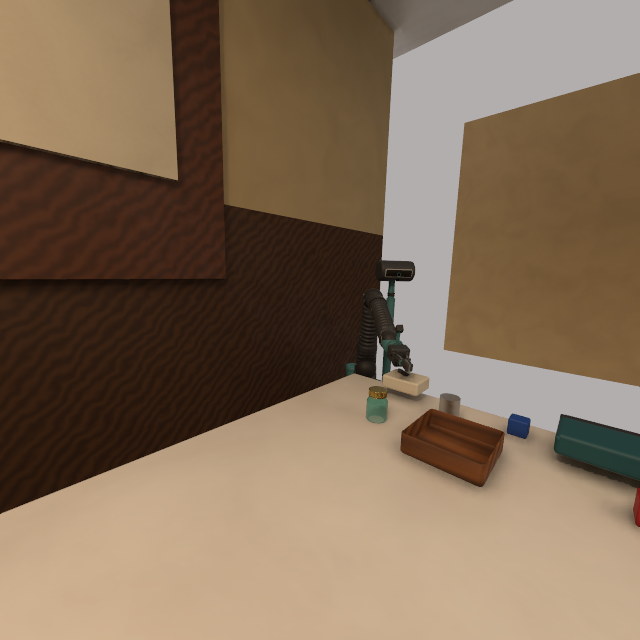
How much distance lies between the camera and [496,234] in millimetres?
4033

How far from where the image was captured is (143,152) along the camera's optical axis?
1279 mm

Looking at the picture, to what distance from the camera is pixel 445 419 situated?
810mm

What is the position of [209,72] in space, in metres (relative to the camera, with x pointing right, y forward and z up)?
(-0.535, 1.468, 1.198)

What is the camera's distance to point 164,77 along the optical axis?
51.27 inches

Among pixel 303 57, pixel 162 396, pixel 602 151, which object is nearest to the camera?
pixel 162 396

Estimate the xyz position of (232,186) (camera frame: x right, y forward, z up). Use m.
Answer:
(-0.483, 1.674, 0.737)

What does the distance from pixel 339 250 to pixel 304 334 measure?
0.740 m

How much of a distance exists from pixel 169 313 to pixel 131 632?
1.335m

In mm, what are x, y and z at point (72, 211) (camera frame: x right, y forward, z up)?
(-944, 1156, 414)

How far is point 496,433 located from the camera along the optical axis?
730mm

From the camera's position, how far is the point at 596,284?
3.428m

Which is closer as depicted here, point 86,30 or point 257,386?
point 86,30

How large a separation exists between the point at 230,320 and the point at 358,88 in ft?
6.770

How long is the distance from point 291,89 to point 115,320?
1.700 meters

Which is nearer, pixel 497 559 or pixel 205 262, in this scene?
pixel 497 559

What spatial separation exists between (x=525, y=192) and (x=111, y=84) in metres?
4.309

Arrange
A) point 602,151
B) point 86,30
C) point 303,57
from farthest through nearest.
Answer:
point 602,151
point 303,57
point 86,30

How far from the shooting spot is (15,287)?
109.6 cm

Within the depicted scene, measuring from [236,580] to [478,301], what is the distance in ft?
14.933

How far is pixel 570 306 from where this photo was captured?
360.0 cm

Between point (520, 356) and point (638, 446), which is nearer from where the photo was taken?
point (638, 446)

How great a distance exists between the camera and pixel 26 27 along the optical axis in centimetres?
99.1
